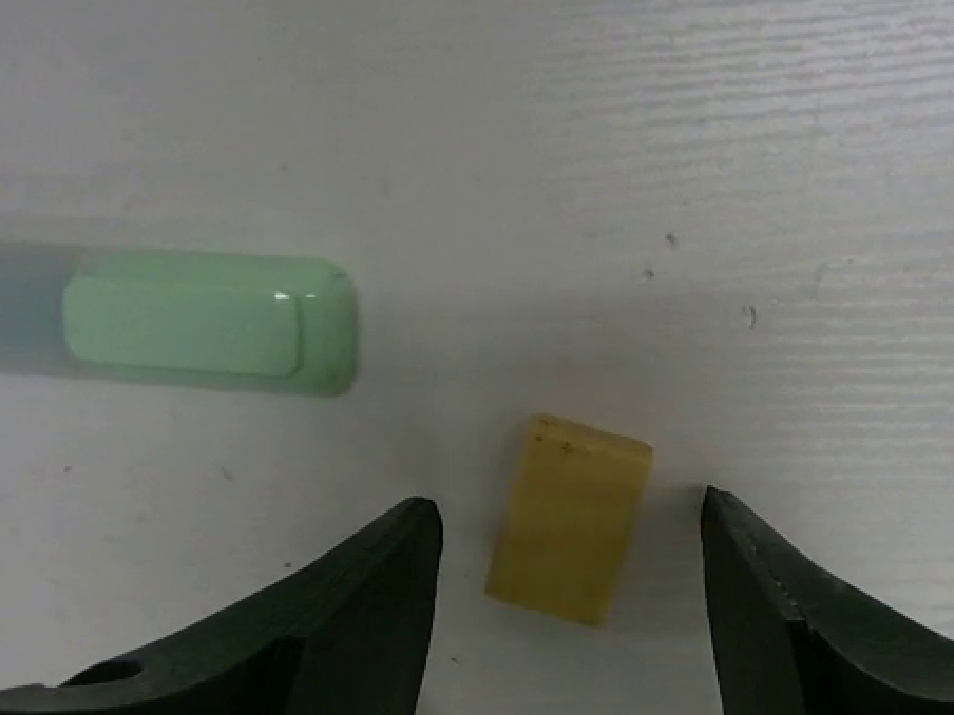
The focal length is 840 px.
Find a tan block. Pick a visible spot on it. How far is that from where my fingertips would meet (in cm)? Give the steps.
Where the fingertips would meet: pixel (570, 512), depth ≈ 14.9 cm
Tan block: pixel (564, 540), depth ≈ 14.5 cm
Ahead = object depth − fingertip depth = 14.5 − 14.9 = -0.4 cm
Right of the fingertips ≈ -0.1 cm
Down from the fingertips ≈ 0.5 cm
Straight-line distance = √(ahead² + right² + down²) = √((-0.4)² + (-0.1)² + 0.5²) = 0.6 cm
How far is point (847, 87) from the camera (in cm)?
13.6
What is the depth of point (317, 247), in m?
0.149
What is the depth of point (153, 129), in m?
0.147
